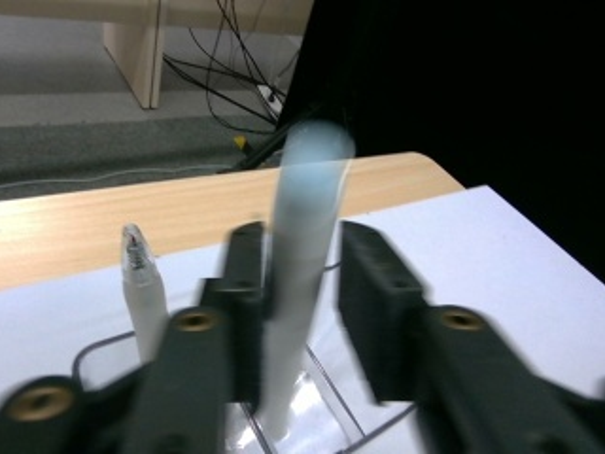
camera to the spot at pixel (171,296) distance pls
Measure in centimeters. 25.7 cm
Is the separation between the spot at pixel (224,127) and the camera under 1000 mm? no
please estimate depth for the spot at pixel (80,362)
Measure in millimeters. 210 mm
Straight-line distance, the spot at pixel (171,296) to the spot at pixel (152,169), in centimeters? 119.9 cm
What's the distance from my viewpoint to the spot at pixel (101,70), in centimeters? 168.3 cm
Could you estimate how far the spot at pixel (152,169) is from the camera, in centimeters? 135.1 cm
